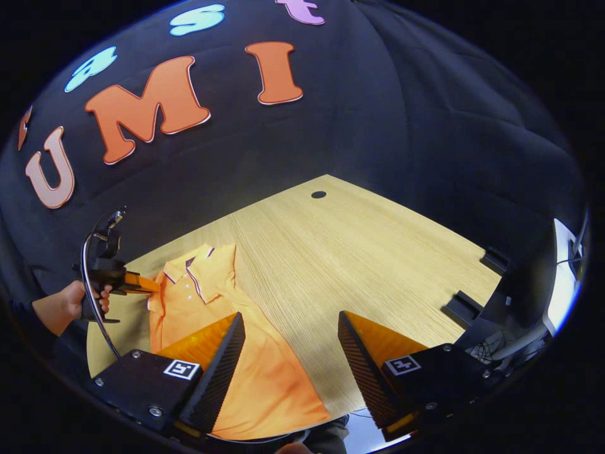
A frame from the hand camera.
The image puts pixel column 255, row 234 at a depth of 55.3 centimeters.
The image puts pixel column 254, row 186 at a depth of 69.3 centimeters.
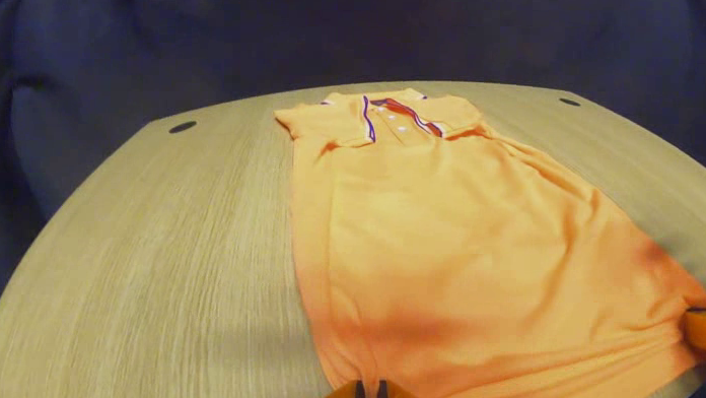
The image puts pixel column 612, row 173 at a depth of 32.0 centimeters.
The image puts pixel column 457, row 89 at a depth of 66.0 centimeters.
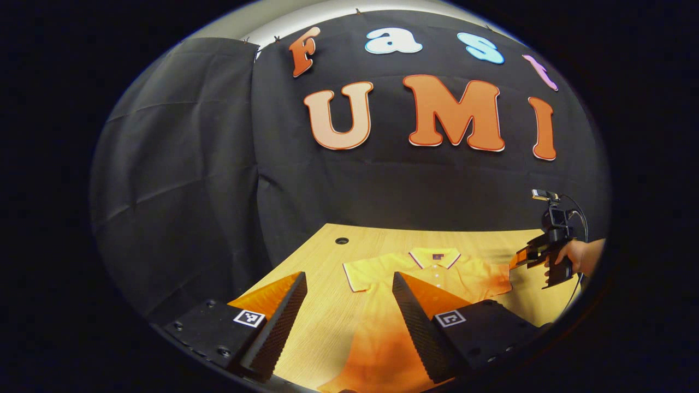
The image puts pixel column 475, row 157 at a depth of 50.4 centimeters.
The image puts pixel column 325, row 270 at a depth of 51.0 centimeters.
